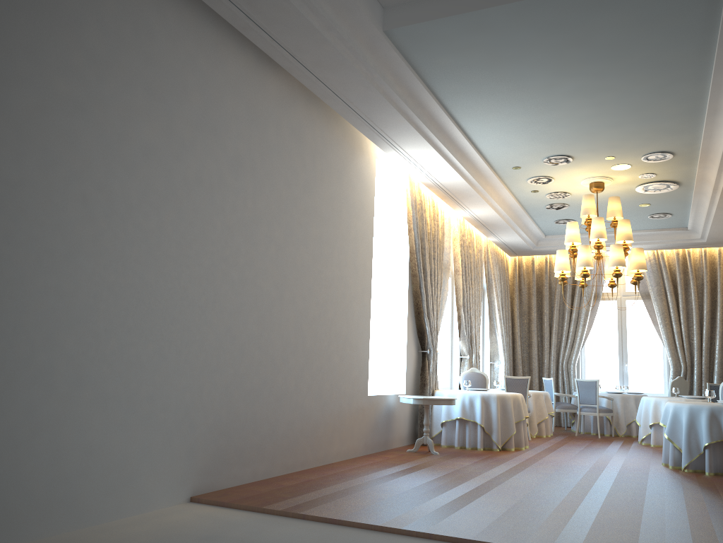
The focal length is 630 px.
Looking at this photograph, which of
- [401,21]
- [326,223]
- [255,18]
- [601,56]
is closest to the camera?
[255,18]

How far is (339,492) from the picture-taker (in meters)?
5.61

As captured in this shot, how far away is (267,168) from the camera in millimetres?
6367

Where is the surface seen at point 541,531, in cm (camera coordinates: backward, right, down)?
(-445, 128, 185)

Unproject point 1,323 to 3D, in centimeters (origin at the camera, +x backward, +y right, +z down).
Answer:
(-374, -215, 31)

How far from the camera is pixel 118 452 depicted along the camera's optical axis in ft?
14.8

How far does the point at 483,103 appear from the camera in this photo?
7554 mm

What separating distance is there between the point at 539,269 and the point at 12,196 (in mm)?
13390

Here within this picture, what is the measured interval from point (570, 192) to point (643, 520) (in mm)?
7088

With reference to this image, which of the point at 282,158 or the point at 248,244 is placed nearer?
the point at 248,244

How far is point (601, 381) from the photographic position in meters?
20.7

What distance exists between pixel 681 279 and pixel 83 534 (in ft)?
43.9

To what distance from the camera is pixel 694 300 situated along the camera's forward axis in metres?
13.7

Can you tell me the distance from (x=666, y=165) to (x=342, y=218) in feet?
17.0

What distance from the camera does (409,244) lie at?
32.4ft

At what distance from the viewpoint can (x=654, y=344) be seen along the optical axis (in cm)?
2015

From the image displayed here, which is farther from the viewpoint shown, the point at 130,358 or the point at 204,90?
the point at 204,90

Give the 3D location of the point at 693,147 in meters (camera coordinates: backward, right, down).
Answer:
(-8.69, 4.61, -1.72)

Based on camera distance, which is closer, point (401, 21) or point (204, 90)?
point (204, 90)

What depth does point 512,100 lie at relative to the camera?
745cm

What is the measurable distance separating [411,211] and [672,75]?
4.29m

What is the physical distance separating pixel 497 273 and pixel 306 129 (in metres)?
8.22

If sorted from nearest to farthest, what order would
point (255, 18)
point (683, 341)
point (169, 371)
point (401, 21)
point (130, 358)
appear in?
point (130, 358) → point (169, 371) → point (255, 18) → point (401, 21) → point (683, 341)
